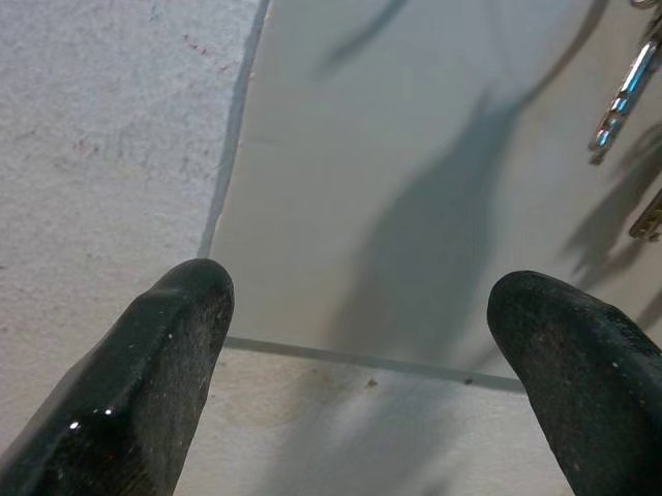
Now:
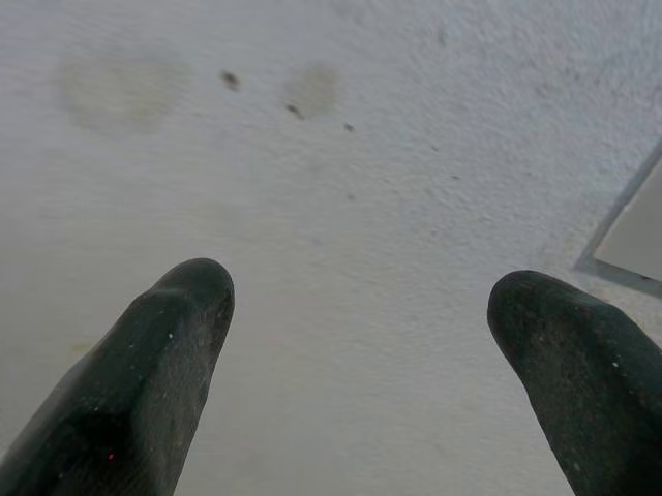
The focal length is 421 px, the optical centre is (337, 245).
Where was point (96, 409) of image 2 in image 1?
on the gripper
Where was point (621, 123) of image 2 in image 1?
[165, 196]
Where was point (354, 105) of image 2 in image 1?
out of view
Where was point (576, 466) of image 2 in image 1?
on the gripper
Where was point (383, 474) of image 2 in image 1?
out of view
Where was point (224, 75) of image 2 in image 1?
out of view
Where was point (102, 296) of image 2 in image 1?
out of view
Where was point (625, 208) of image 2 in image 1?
hidden
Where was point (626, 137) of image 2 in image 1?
[176, 210]
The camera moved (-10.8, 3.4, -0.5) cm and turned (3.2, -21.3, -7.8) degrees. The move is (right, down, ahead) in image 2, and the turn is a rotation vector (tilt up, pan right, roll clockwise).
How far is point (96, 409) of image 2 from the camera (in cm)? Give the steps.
Match in image 1: it moves with the camera, so can't triangulate
Depth by eye ≈ 5.5 cm
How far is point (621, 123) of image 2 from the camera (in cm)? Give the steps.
Match in image 1: (165, 196)
Lens distortion: small
Without the rotation = (165, 196) rotated by (-3.2, 21.3, 7.8) degrees = (336, 212)
Parallax in x = 336 − 621 = -285 px
Pixels from centre = 336 − 337 = -1 px
Depth = (focal length × move right − pixels from centre × move ahead) / parallax = (421 × (-10.8) − (-1) × (-0.5)) / (-285) = (-4546.8 − 0.5) / (-285) = -4547.3 / (-285) = 16.0 cm
